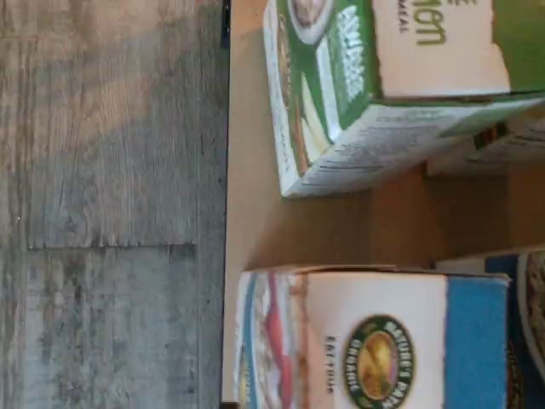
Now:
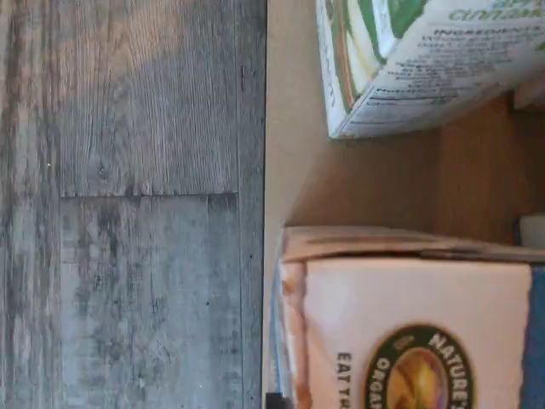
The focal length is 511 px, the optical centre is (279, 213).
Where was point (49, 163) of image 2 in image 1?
[19, 217]
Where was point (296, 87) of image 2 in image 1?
[253, 154]
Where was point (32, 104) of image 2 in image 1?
[5, 163]
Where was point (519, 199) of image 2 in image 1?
[433, 248]
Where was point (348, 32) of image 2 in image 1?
[304, 120]
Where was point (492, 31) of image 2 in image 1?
[405, 128]
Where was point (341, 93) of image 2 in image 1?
[295, 161]
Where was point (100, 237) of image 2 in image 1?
[65, 285]
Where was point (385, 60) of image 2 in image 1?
[333, 142]
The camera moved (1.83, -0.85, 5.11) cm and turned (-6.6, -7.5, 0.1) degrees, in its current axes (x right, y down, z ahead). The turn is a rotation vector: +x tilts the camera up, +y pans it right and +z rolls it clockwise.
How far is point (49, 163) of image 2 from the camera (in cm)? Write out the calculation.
Same point in image 1: (19, 217)
Lens distortion: small
Corrected for the turn = (19, 217) rotated by (6.6, 7.5, -0.1) degrees = (97, 160)
Parallax in x = 97 - 49 = 48 px
Pixels from centre = 97 - 279 = -182 px
Depth = (focal length * move right - pixels from centre * move ahead) / parallax = (511 * 1.83 - (-182) * 5.11) / 48 = (935.13 - (-930.02)) / 48 = 1865.15 / 48 = 38.9 cm
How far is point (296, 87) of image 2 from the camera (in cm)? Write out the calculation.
Same point in image 1: (253, 154)
Lens distortion: small
Corrected for the turn = (253, 154) rotated by (6.6, 7.5, -0.1) degrees = (320, 93)
Parallax in x = 320 - 296 = 24 px
Pixels from centre = 320 - 279 = 41 px
Depth = (focal length * move right - pixels from centre * move ahead) / parallax = (511 * 1.83 - 41 * 5.11) / 24 = (935.13 - 209.51) / 24 = 725.62 / 24 = 30.2 cm
